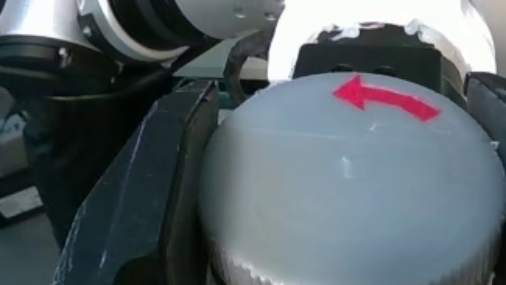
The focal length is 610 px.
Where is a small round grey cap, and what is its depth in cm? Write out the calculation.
Location: (352, 209)
Endpoints: (202, 195), (503, 213)
Size in the image = √((503 - 202)² + (213 - 195)²) = 302 px
Actual size ≈ 4.8 cm
Distance = focal length × actual size / size in the image = 610 × 4.8 / 302 = 9.7 cm
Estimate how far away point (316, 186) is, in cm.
9.7
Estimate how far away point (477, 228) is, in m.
0.091
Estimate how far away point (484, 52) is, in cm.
18.4
